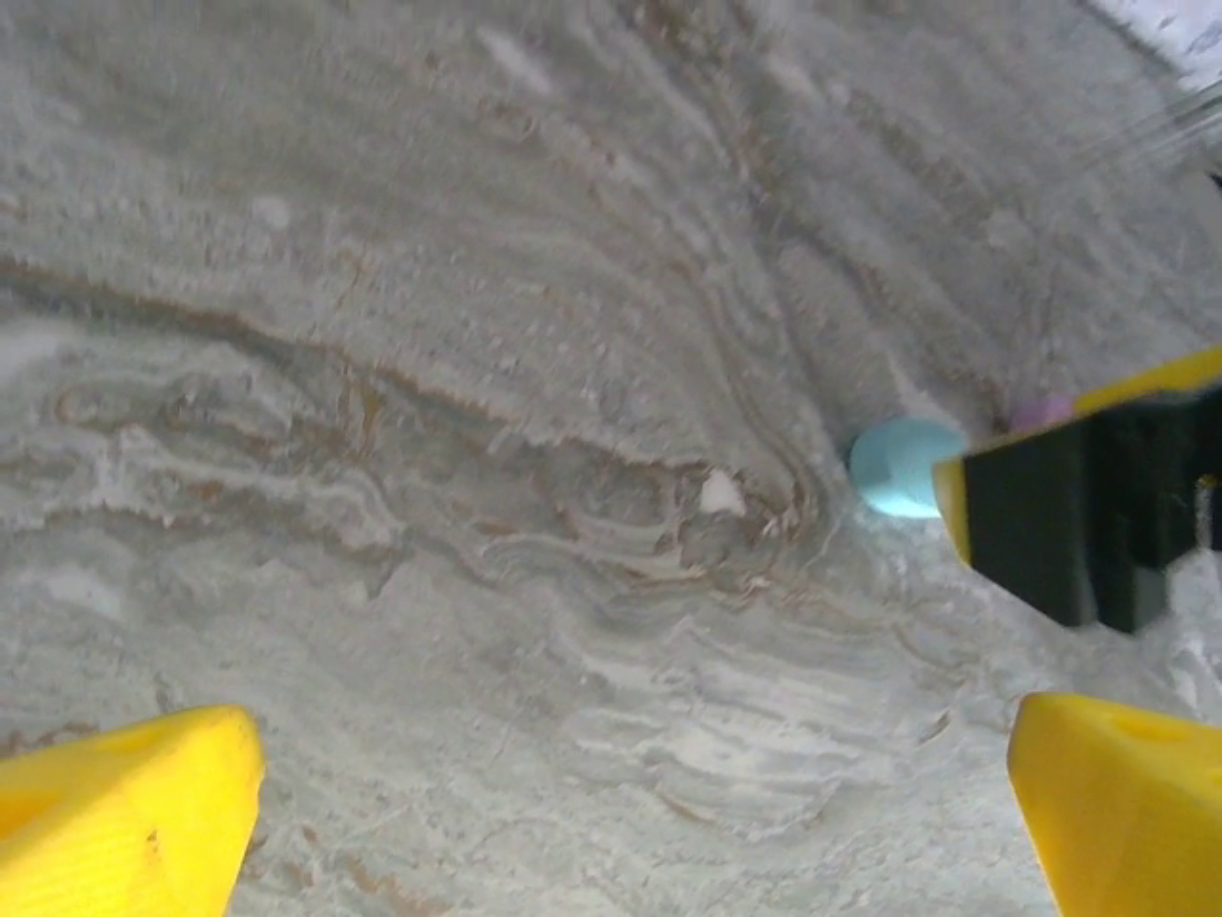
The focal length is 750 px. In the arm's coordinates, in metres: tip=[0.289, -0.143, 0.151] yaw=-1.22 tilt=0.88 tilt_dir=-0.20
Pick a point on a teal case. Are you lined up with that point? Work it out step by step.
Teal case: at (904, 465)
Spot straight below the gripper: (362, 701)
Gap right in the image ~ 0.209 m
Gap up in the image ~ 0.091 m
Image right, in the arm's axes = (cos(yaw), sin(yaw)) = (cos(-1.22), sin(-1.22)) = (0.344, -0.939)
Image up, in the arm's axes = (-sin(yaw), cos(yaw)) = (0.939, 0.344)
Move = gap right * image right + gap up * image up = 0.209 * (0.344, -0.939) + 0.091 * (0.939, 0.344) = (0.157, -0.165) m
Target = tip + move = (0.289, -0.143) + (0.157, -0.165) = (0.446, -0.308) m
Distance to move = sqrt(0.157**2 + (-0.165)**2) = 0.228 m
Lined up (within 0.02 m)? 0.228 >= 0.02, so no
